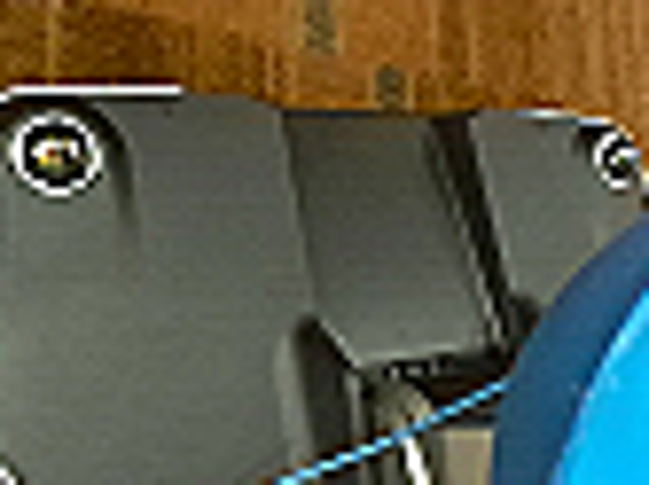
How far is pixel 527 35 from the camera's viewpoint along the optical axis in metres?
1.13

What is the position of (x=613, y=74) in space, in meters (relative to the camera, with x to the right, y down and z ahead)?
(0.507, -0.295, 1.214)

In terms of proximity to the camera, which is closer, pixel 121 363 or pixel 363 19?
pixel 121 363

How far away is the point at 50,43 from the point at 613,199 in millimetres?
624

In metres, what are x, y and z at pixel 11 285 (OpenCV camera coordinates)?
(-0.197, 0.028, 0.468)

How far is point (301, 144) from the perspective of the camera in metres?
0.64

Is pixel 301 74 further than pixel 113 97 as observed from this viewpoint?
Yes

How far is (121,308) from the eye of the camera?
19.00 inches

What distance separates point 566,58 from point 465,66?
0.727ft

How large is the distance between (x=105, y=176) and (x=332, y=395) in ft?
0.71

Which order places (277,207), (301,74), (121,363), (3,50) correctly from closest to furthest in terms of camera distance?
1. (121,363)
2. (277,207)
3. (3,50)
4. (301,74)

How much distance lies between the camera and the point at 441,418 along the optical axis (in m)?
0.45

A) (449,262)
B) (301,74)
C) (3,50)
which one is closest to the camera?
(449,262)

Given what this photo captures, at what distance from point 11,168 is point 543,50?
35.64 inches

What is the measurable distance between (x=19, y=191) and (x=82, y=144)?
5.1cm

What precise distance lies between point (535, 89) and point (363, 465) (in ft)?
2.71

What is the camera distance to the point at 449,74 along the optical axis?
1047mm

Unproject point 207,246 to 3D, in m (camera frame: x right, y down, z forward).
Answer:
(-0.082, 0.003, 0.511)

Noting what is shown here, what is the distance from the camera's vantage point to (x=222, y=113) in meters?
0.55

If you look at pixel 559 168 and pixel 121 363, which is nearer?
pixel 121 363

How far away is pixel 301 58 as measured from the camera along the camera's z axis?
93.4 centimetres

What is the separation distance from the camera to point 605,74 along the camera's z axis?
1205 millimetres

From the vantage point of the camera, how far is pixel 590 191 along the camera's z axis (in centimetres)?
71.0
